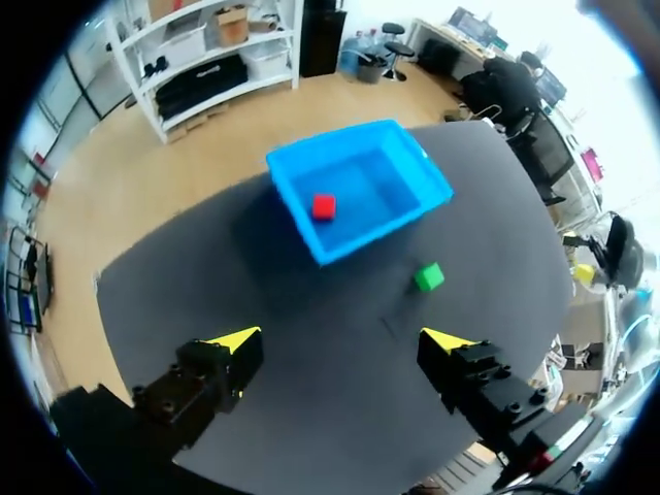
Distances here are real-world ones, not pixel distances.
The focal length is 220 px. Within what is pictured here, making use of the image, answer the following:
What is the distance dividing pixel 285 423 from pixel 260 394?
2.22 inches

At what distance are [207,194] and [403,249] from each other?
1.152 metres

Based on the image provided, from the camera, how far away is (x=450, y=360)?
7.5 cm

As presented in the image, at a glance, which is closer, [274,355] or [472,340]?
[274,355]

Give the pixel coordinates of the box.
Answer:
(406,213)

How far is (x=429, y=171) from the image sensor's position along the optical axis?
0.996 ft

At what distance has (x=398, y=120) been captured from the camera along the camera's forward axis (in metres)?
1.408

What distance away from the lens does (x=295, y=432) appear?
0.228m

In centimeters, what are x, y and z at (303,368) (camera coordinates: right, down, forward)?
(-4.9, 15.9, 26.4)

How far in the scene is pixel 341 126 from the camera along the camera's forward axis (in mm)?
1291

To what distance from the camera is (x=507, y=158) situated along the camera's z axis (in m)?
0.473

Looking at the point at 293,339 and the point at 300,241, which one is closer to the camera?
the point at 293,339

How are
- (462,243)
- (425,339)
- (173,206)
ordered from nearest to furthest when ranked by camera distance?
(425,339)
(462,243)
(173,206)

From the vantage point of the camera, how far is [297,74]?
1238mm

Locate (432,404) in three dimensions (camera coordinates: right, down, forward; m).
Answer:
(0.153, 0.252, 0.270)

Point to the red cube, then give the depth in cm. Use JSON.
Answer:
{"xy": [324, 207], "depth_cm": 28.8}

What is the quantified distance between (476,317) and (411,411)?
19.8 centimetres

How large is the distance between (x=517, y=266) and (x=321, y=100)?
1.623 meters

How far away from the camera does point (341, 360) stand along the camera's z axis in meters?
0.274
